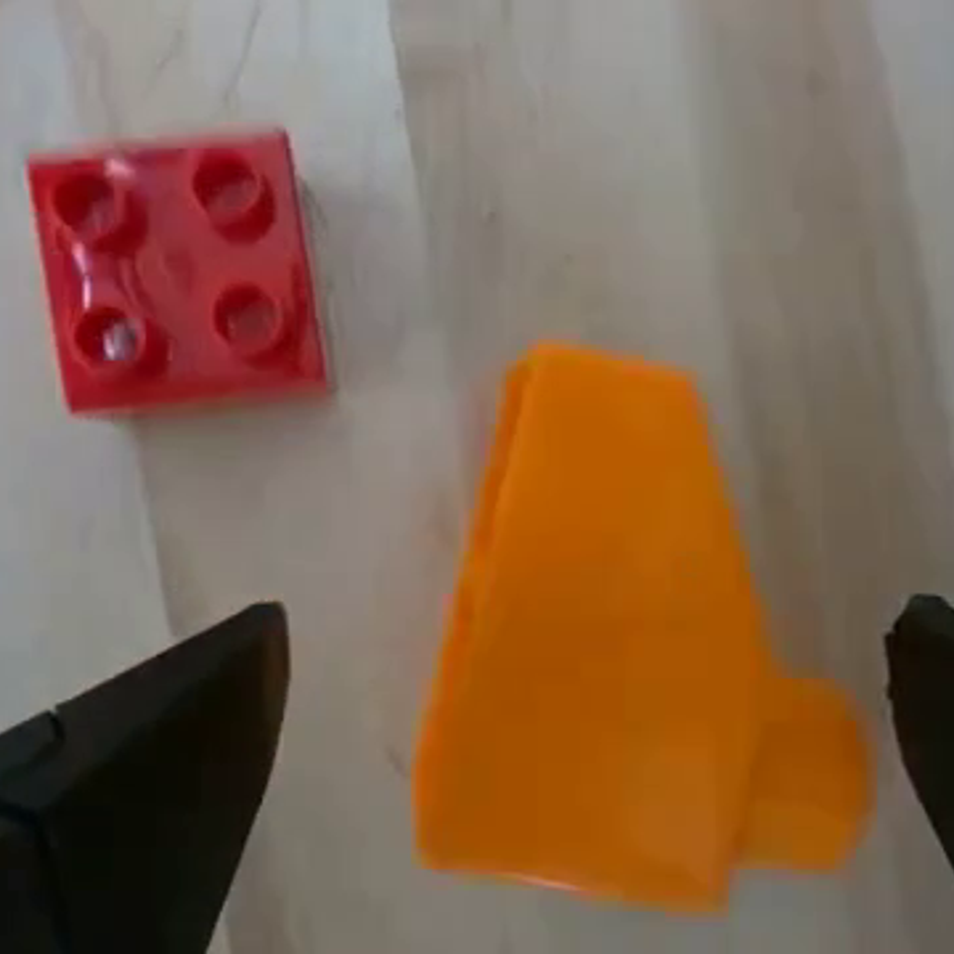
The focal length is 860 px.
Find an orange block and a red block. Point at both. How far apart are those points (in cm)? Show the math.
Orange block: at (616, 637), depth ≈ 9.8 cm
Red block: at (178, 274), depth ≈ 10.4 cm
Gap in the image plane ≈ 6.8 cm
Depth gap = 10.4 − 9.8 = 0.6 cm
Total distance = √(gap in the image plane² + depth gap²) = √(6.8² + 0.6²) = 6.8 cm
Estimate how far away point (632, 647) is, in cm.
9.8
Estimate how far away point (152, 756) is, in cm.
7.3
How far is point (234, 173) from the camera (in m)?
0.104
